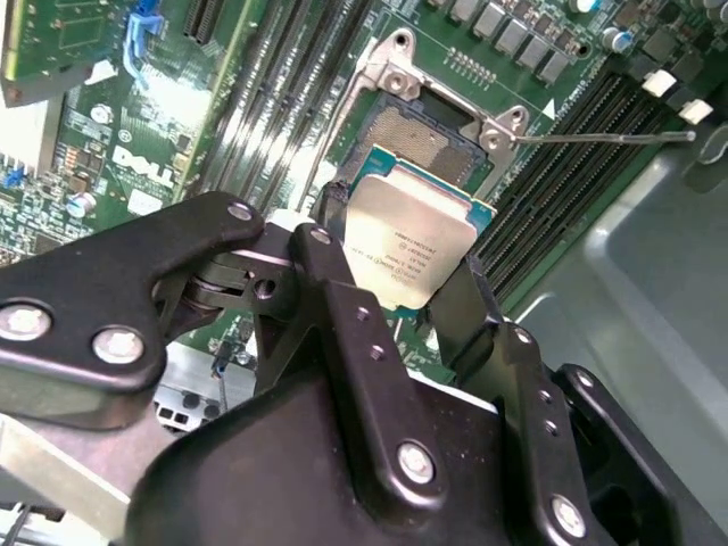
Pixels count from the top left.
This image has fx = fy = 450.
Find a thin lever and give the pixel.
(603,137)

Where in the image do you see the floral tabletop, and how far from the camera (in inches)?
not in frame

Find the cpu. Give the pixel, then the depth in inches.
(412,241), 5.8 in

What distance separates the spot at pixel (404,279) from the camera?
6.1 in

